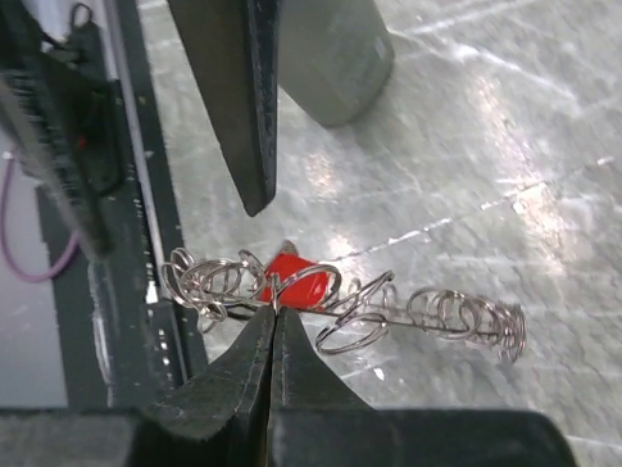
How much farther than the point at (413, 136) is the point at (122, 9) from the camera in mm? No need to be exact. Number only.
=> 160
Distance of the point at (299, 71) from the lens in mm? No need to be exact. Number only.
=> 320
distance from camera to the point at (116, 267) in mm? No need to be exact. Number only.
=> 456
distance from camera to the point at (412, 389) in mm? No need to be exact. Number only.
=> 332
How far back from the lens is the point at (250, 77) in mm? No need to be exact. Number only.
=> 112
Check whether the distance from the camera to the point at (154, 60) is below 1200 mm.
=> yes
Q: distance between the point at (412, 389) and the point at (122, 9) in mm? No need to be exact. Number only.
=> 474
